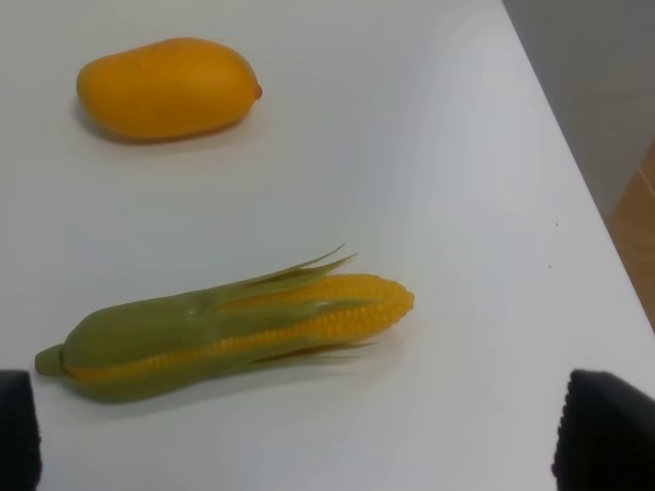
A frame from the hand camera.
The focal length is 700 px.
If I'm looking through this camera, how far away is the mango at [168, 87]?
44.6 centimeters.
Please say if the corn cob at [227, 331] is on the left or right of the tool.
Left.
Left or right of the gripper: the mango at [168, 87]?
Left.
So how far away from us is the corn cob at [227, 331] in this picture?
36.4 centimeters.
